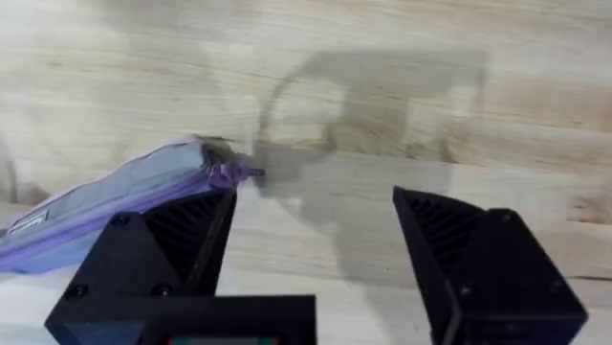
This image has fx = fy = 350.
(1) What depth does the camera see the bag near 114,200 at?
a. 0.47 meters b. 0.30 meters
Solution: b. 0.30 meters
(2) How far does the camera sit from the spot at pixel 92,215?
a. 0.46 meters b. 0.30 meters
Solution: b. 0.30 meters
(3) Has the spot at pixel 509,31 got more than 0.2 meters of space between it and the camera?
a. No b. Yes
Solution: b. Yes
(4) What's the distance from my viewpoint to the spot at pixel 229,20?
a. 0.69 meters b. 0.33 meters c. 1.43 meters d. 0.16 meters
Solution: b. 0.33 meters
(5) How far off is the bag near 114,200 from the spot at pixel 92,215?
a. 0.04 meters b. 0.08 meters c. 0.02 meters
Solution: c. 0.02 meters
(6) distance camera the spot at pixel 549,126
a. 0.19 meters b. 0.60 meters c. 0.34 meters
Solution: c. 0.34 meters
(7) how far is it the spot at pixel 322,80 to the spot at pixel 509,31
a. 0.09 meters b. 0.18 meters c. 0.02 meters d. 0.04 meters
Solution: b. 0.18 meters
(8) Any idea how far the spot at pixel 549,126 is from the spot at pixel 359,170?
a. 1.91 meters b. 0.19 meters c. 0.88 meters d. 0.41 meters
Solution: b. 0.19 meters
